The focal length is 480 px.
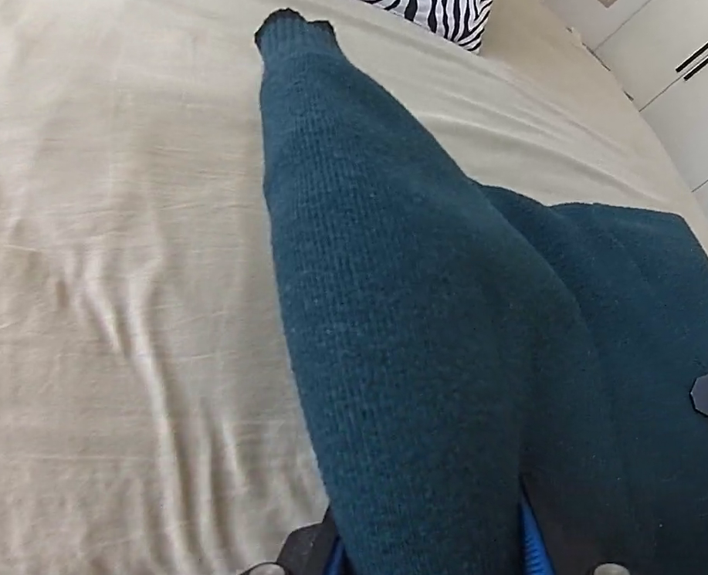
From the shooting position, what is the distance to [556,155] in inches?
21.58

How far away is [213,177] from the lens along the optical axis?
27.5 centimetres

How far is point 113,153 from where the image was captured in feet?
0.82

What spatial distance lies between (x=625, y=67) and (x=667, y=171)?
1.41m

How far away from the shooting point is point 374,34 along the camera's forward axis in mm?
516

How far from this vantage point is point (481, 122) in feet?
1.64

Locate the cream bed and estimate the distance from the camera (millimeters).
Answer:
[48,214], 208 millimeters

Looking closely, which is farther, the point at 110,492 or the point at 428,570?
the point at 110,492

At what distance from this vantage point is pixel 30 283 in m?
0.18

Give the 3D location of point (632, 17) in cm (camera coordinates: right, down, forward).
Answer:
(131.2, -146.2, 182.7)

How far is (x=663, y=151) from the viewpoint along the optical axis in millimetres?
1025

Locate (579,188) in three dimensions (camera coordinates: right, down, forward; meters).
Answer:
(0.273, -0.131, 0.533)

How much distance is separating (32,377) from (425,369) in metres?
0.17

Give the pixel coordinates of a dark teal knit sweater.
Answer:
[434, 292]

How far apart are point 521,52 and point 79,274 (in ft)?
2.88

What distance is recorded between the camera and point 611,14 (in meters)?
1.84

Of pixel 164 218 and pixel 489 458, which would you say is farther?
pixel 164 218

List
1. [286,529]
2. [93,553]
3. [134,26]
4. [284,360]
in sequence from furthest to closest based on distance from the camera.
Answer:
1. [134,26]
2. [284,360]
3. [286,529]
4. [93,553]

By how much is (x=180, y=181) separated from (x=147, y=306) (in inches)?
3.39
